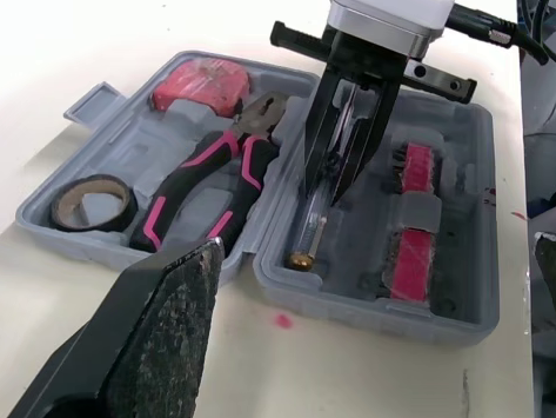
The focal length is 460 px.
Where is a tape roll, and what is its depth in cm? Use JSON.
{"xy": [68, 200], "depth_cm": 23.3}
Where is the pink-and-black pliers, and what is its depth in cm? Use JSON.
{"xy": [248, 138], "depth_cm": 27.9}
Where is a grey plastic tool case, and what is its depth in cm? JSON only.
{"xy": [136, 144], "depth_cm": 27.6}
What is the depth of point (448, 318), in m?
0.202
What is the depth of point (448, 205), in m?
0.268
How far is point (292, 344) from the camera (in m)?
0.205
